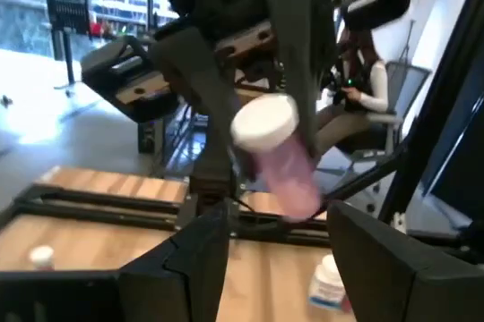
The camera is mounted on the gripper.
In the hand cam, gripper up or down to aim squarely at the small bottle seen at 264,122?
Up.
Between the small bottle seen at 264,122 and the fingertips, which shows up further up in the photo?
The small bottle seen at 264,122.
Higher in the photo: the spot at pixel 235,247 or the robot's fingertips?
The robot's fingertips.
